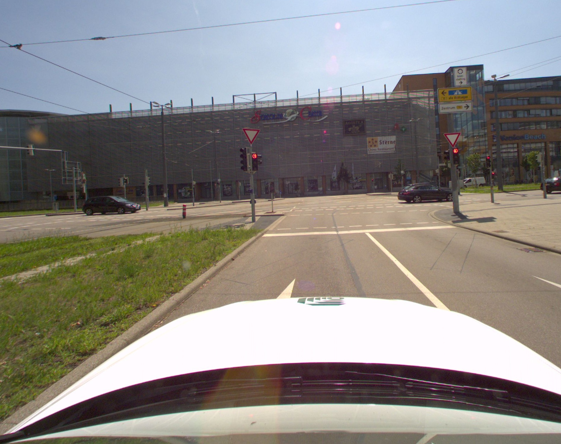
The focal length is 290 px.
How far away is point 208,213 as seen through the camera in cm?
2247

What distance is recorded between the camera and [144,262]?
6648 millimetres

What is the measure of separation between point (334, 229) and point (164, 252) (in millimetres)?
5639

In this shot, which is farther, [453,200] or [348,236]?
[453,200]

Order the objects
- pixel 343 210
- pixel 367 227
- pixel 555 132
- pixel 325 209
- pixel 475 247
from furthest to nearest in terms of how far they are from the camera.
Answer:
pixel 555 132 → pixel 325 209 → pixel 343 210 → pixel 367 227 → pixel 475 247

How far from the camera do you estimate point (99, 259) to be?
727cm

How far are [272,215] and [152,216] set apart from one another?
10.7m

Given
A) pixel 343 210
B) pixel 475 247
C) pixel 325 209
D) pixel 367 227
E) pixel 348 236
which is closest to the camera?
pixel 475 247

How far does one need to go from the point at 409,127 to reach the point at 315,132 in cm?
2272

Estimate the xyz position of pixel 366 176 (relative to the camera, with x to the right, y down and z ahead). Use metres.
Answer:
(21.10, -10.58, 66.21)

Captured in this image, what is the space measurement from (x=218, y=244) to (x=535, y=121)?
90.0 metres

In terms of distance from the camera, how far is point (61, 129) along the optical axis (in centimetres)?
7806

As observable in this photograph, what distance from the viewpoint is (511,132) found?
63.6m

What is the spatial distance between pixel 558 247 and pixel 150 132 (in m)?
81.6

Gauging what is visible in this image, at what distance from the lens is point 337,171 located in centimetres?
6684

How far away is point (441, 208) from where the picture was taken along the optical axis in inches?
649

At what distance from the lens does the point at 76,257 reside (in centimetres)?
787

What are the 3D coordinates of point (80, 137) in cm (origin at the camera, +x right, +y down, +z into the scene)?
(-4993, -2133, 7772)

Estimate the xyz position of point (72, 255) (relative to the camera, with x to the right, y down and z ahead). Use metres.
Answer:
(-5.15, 0.78, 8.10)

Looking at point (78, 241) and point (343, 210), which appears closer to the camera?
point (78, 241)

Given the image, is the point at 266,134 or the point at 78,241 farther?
the point at 266,134

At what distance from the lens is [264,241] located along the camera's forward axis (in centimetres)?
871

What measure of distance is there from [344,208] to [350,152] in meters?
50.9
